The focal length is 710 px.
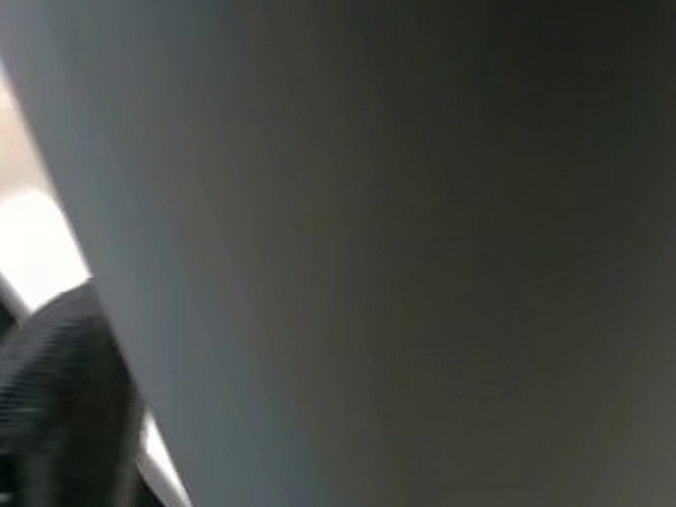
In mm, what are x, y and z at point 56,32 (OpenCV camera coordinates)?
(-23, -18, 55)

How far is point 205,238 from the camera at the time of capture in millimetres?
60

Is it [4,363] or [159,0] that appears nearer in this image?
[159,0]

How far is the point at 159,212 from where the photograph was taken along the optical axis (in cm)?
6.0

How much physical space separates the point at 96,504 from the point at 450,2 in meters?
0.060

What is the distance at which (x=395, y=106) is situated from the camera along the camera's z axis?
0.051 metres

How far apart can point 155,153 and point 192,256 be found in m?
0.010

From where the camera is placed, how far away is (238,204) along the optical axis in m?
0.056

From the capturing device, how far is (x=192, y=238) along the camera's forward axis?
0.197 ft

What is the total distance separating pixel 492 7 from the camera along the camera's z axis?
1.95 inches

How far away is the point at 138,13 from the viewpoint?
5.0 centimetres

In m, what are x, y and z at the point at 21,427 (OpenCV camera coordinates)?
(-0.028, 0.016, 0.063)

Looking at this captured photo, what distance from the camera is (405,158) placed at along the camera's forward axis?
5.2cm

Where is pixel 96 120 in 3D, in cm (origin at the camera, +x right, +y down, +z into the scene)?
(-2.0, -1.1, 5.8)

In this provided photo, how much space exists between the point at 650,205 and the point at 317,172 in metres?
0.025

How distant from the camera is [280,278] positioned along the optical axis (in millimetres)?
60

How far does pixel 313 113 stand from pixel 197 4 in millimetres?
12
